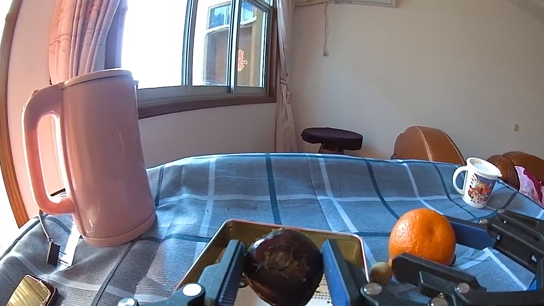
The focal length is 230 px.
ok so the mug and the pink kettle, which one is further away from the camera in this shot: The mug.
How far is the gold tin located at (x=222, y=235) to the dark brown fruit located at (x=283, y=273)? 14.4 centimetres.
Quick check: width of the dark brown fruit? 4.2 centimetres.
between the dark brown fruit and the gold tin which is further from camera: The gold tin.
